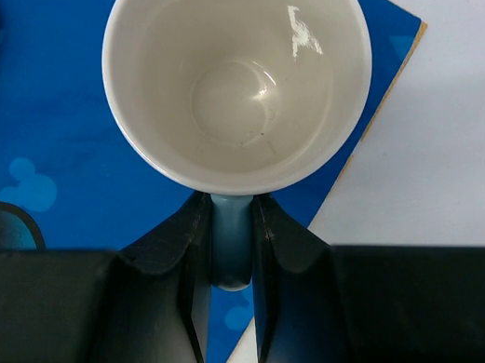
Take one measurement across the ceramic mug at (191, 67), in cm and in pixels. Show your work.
Physical span ≈ 7.7 cm
Endpoints: (111, 12), (326, 160)
Apparent span = √((326 - 111)² + (160 - 12)²) = 261 px
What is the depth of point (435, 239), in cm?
21.4
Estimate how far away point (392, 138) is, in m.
0.211
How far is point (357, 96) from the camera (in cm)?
10.9
